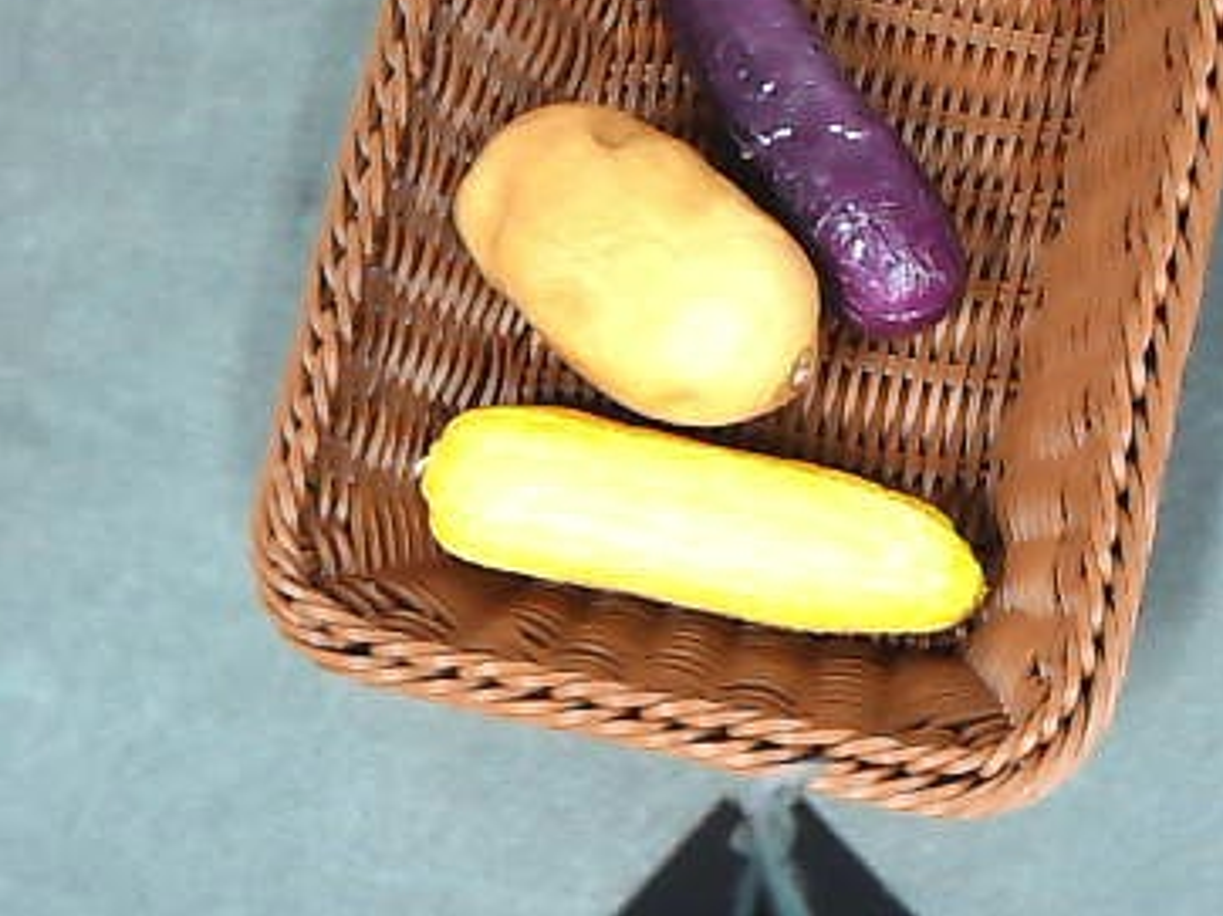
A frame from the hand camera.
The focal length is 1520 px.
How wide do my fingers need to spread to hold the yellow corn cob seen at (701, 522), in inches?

1.5 in.

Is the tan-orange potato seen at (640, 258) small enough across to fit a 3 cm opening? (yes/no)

No.

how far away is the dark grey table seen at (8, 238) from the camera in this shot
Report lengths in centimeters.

42.2 cm.

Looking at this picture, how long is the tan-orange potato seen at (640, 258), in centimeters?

9.0 cm.

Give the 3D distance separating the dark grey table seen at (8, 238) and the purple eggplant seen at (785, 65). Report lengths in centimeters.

22.8 cm.

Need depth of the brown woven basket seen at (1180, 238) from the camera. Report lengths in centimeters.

32.5 cm.

